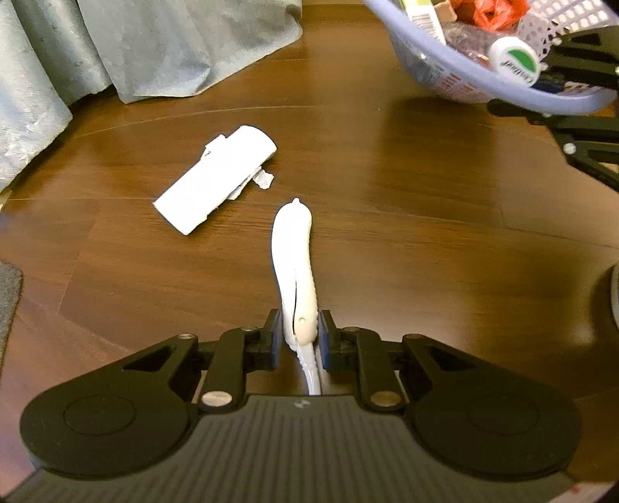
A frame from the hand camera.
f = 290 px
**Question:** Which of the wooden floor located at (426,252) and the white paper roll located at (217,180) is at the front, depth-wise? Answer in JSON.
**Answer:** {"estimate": "wooden floor"}

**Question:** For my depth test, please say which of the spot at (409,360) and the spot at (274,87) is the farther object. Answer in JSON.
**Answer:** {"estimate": "spot at (274,87)"}

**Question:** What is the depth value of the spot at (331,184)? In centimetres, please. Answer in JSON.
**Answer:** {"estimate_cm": 22.2}

